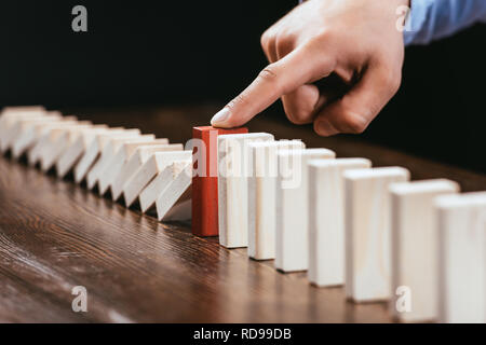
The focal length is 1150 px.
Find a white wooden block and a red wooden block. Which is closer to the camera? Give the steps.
White wooden block: pixel (416, 247), depth ≈ 61.7 cm
Red wooden block: pixel (206, 179), depth ≈ 76.5 cm
Comparison: 61.7 < 76.5
Closer to the camera: white wooden block
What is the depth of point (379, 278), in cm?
64.7
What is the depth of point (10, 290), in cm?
67.4
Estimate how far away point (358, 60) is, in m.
0.865
